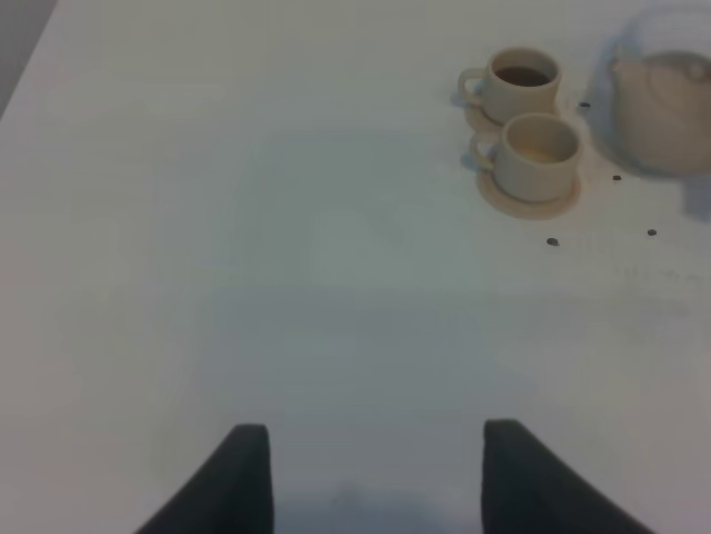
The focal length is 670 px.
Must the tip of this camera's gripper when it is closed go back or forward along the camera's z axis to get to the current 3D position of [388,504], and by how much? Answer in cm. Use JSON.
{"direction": "forward", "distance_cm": 17.3}

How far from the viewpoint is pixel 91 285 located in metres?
0.360

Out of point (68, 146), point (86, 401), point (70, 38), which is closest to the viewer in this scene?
point (86, 401)

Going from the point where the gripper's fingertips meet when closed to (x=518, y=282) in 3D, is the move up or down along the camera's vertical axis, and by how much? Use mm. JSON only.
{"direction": "up", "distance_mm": 24}

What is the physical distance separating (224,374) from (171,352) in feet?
0.099

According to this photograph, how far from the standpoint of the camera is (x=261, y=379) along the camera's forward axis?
1.083 ft

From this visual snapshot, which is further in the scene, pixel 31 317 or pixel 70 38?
pixel 70 38

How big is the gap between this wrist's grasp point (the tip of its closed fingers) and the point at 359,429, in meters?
0.197

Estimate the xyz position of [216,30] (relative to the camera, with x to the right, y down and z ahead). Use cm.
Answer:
(-10.5, -17.4, 49.0)

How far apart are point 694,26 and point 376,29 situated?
0.238 m

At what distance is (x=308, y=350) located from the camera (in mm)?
340

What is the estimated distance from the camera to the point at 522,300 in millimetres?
360

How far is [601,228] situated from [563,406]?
11.8 cm

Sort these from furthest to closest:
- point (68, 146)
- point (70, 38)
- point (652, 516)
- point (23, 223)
1. point (70, 38)
2. point (68, 146)
3. point (23, 223)
4. point (652, 516)

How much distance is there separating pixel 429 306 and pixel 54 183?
0.764 feet

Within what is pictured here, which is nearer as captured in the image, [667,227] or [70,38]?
[667,227]

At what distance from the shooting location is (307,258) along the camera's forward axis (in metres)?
0.373

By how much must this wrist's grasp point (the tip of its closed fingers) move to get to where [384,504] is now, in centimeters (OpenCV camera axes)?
(0.7, 7.2, 17.3)

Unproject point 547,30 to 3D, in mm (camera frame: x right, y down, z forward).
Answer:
(136, -176, 499)

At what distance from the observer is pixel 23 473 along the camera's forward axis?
0.301 metres

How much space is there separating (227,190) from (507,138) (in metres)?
0.166

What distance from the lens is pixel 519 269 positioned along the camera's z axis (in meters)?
0.373

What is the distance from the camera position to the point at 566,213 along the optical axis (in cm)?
39.7

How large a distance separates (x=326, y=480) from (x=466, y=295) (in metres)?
0.123

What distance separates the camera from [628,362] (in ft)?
1.118

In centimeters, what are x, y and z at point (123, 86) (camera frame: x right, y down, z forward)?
(-15.9, -12.3, 45.4)

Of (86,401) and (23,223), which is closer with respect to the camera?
(86,401)
